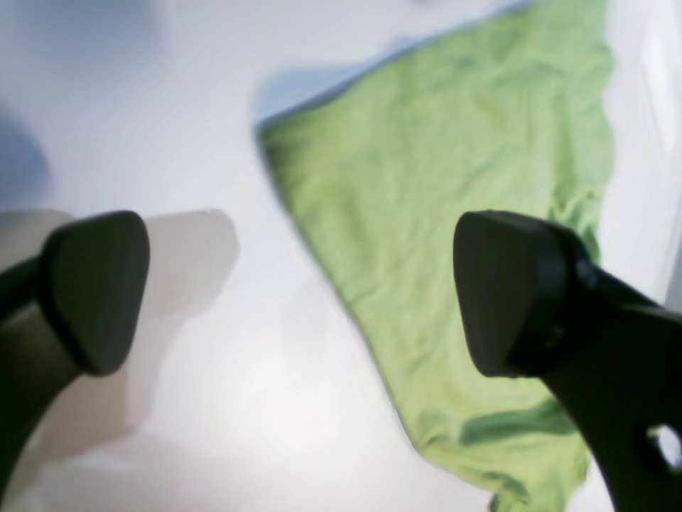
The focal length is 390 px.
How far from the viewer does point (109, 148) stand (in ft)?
0.426

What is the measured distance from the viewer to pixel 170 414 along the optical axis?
0.155 m

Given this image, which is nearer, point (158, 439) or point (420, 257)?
point (158, 439)

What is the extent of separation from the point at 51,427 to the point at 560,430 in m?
0.362

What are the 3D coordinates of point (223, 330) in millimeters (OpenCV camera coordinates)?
(-52, 33, 165)

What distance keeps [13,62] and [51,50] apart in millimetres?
12

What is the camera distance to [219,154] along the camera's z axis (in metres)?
0.156

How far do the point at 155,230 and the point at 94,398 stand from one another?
67mm

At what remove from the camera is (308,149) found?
0.181 metres

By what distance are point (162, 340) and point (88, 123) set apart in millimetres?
84

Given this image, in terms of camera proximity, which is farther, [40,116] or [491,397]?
[491,397]

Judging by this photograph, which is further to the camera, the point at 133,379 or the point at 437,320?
the point at 437,320

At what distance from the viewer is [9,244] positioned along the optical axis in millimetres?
114

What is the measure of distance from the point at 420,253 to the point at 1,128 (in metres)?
0.199

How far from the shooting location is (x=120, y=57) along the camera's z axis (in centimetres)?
12.8

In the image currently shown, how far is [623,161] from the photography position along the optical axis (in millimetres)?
448

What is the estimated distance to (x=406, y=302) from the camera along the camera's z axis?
0.231 meters

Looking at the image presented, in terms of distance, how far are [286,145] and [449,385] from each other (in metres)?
0.191

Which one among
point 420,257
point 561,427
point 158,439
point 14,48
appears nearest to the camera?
point 14,48

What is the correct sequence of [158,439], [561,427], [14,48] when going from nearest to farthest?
[14,48] < [158,439] < [561,427]

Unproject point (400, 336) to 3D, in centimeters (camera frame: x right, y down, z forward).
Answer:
(3.4, 4.8, 23.2)

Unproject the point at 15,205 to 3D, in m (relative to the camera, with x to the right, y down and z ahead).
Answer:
(-0.104, -0.016, 0.114)

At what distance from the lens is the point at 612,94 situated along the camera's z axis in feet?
1.313
